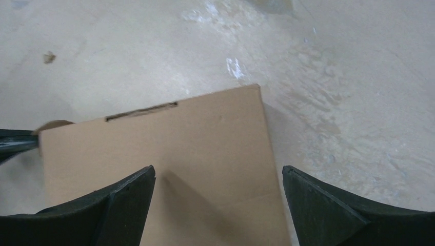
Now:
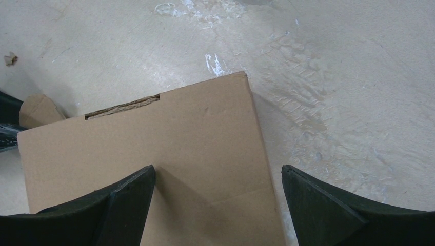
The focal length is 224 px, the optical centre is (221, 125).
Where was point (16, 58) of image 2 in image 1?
[54, 56]
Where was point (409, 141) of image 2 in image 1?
[422, 147]
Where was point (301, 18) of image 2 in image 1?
[319, 27]
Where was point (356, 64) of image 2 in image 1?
[371, 72]
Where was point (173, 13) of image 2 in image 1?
[198, 19]
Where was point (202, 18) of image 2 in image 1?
[225, 25]
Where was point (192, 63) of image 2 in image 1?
[214, 66]
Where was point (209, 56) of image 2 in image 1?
[230, 60]
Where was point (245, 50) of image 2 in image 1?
[265, 55]
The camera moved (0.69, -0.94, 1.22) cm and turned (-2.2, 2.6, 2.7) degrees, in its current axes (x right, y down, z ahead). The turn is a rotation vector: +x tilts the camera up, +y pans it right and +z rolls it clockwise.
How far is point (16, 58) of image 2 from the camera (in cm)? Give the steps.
In image 1: (54, 56)
Lens distortion: small
With the camera's turn undone = (54, 56) rotated by (2.2, -2.6, -2.7) degrees = (32, 52)
Shift in x = 32 − 16 = 16 px
Pixels from centre = 32 − 221 = -189 px
Depth = (focal length × move right − pixels from centre × move ahead) ÷ shift = (224 × 0.69 − (-189) × 1.22) ÷ 16 = (154.56 − (-230.58)) ÷ 16 = 385.14 ÷ 16 = 24.1 cm
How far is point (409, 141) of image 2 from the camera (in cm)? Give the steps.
In image 1: (422, 147)
Lens distortion: small
With the camera's turn undone = (422, 147) rotated by (2.2, -2.6, -2.7) degrees = (405, 129)
Shift in y = 129 − 141 = -12 px
Pixels from centre = 129 − 125 = 4 px
Depth = (focal length × move down − pixels from centre × move ahead) ÷ shift = (224 × (-0.94) − 4 × 1.22) ÷ (-12) = (-210.56 − 4.88) ÷ (-12) = -215.44 ÷ (-12) = 18.0 cm
